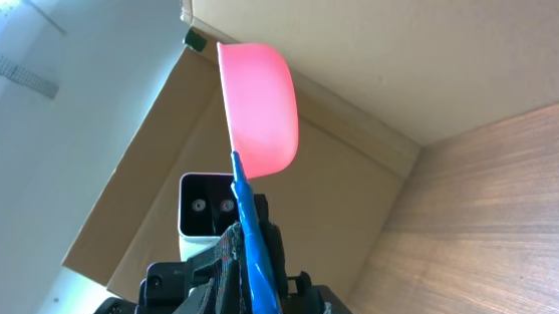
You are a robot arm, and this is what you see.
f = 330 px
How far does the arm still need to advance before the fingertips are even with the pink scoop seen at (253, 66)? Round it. That'd be 0.10m.
